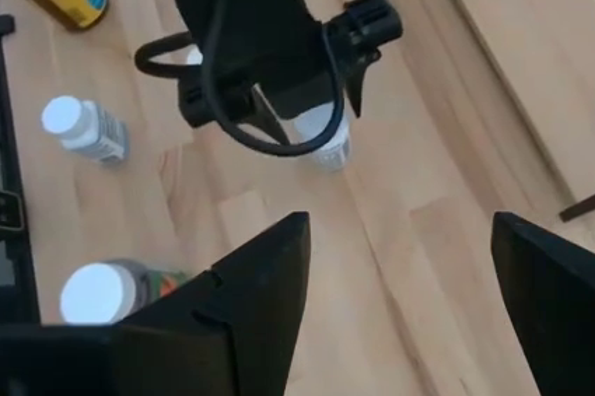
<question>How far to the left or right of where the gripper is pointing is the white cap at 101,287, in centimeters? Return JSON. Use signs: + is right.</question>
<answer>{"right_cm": -20.9}</answer>
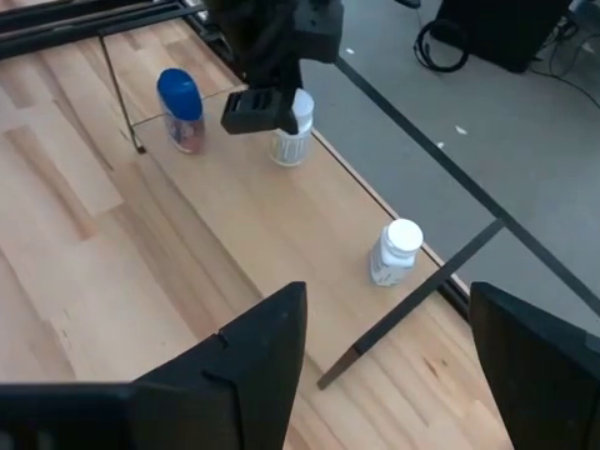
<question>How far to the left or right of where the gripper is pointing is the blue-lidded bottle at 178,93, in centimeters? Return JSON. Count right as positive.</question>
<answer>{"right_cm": -20.6}</answer>
